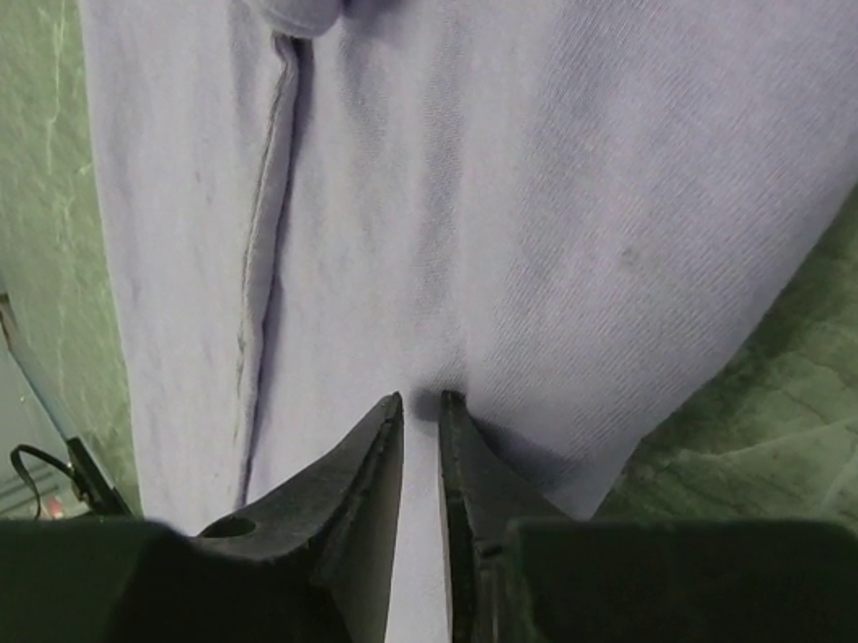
what is distance of the cloth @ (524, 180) to the camera
Answer in m. Reply in plain English.
It's 0.107 meters away.
How far is the cloth displaced sideways from the gripper fingers? Answer in m. Reply in plain English.
From here, 0.019 meters to the right.
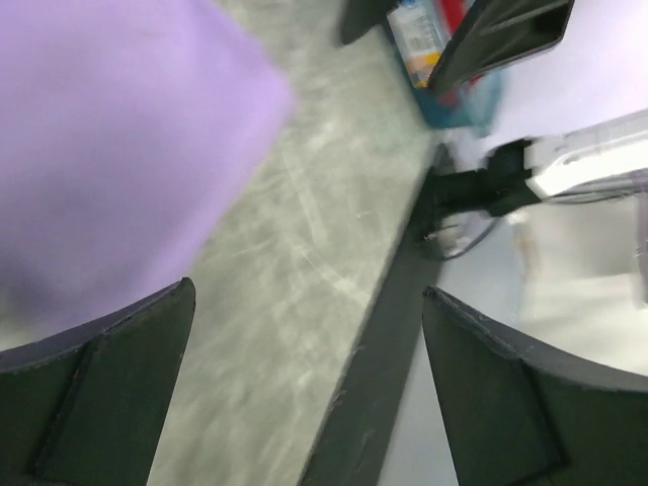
what is distance of the lavender cloth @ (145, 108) to the camera
Answer in m. Reply in plain English.
It's 0.239 meters away.
How far is the lavender cloth displaced sideways from the gripper fingers? Answer in m. Reply in plain English.
From here, 0.104 meters to the left.
